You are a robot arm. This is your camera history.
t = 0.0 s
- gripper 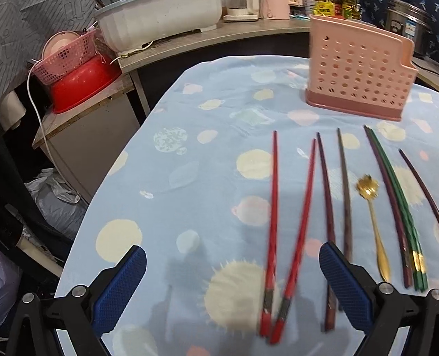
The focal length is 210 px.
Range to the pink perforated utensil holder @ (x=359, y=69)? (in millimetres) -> 229
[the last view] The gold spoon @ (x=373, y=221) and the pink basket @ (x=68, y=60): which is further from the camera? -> pink basket
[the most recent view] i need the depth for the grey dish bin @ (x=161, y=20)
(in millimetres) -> 481
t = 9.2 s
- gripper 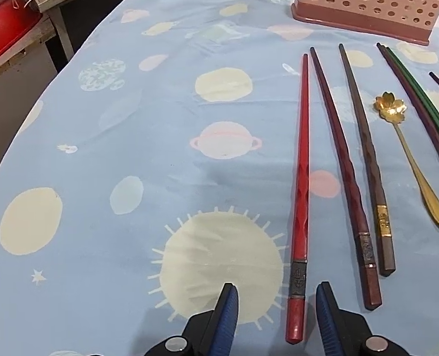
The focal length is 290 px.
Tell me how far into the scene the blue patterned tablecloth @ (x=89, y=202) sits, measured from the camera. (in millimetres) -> 168
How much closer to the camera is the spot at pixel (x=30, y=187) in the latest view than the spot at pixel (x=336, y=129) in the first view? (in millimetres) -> 86
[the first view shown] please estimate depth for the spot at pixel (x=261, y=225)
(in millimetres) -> 193
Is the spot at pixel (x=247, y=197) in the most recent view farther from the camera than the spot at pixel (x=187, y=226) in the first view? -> Nope.
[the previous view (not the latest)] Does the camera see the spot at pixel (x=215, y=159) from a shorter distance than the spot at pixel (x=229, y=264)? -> Nope.
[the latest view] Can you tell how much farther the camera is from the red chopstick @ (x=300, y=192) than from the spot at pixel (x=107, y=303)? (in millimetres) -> 26
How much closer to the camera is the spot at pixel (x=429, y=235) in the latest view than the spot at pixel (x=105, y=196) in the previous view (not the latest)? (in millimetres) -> 110
